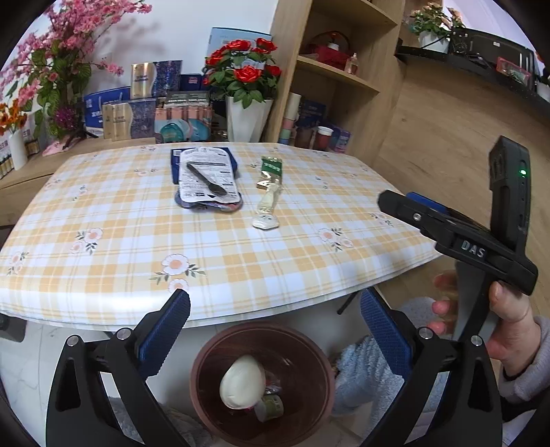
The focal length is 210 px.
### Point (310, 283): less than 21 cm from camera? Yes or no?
no

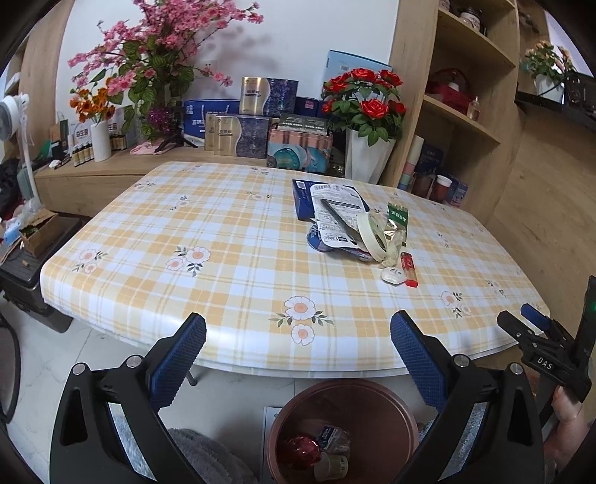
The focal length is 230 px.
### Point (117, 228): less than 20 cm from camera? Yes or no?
no

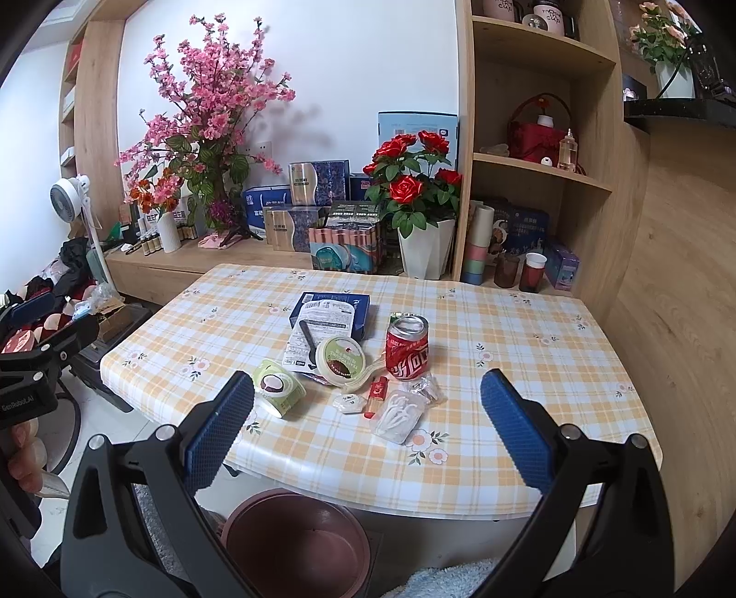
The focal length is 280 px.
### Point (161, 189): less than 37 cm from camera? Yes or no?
no

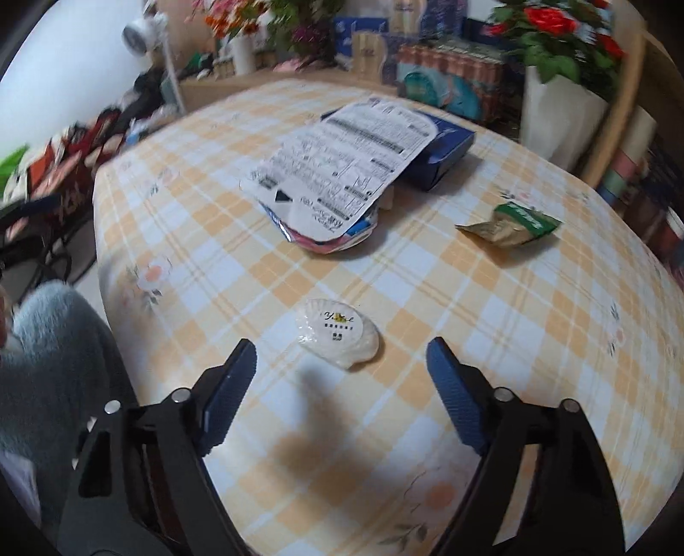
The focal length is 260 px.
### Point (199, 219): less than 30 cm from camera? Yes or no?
yes

